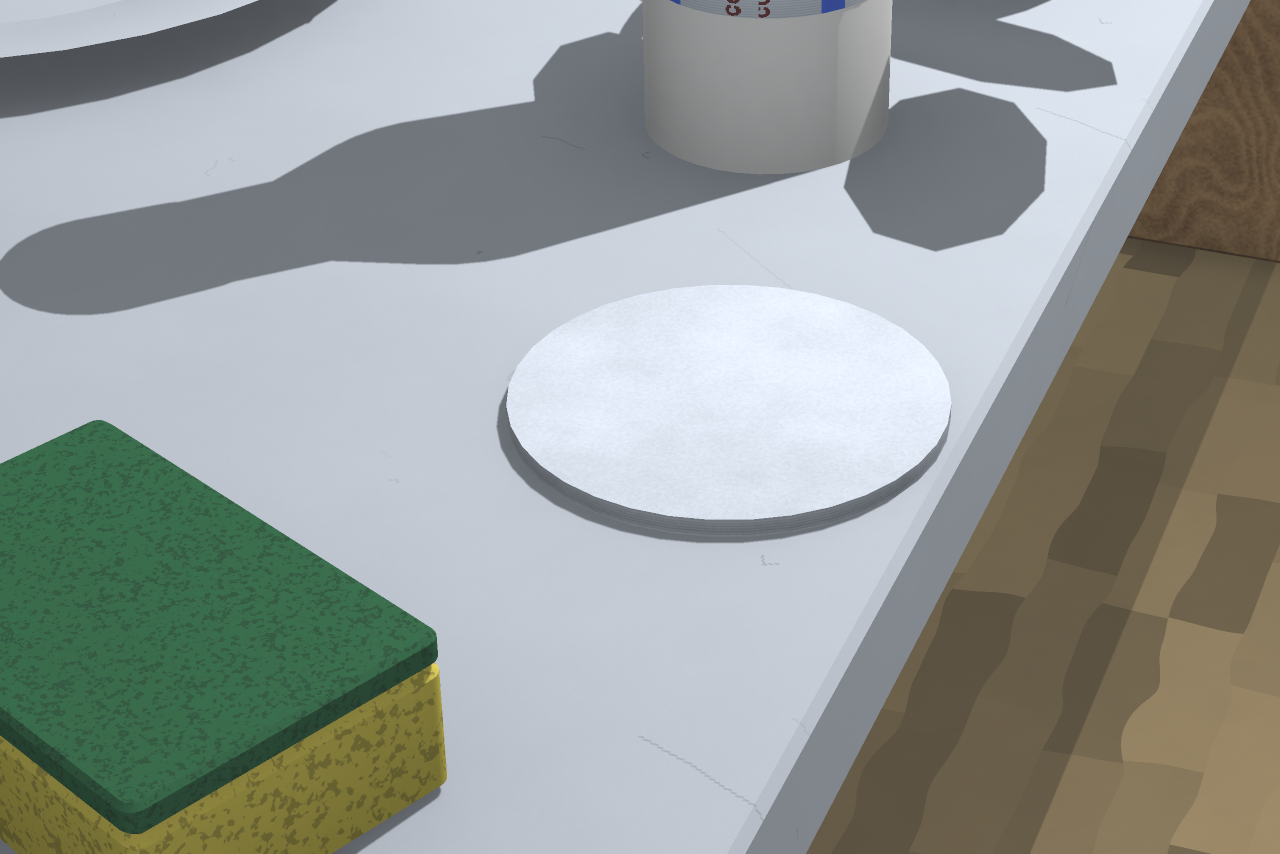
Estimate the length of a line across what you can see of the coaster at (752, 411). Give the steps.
Physical size ≈ 8.9 cm
Endpoints: (507, 411), (950, 411)
Size in the image = 950 − 507 = 443 px
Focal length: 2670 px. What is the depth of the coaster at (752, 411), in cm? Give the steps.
Distance = focal length × physical size / size in the image = 2670 × 8.9 / 443 = 53.6 cm
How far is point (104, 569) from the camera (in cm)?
44.6
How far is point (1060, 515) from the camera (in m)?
1.743
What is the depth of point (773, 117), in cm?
62.6
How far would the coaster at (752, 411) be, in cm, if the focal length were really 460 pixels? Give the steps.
Distance = focal length × physical size / size in the image = 460 × 8.9 / 443 = 9.2 cm
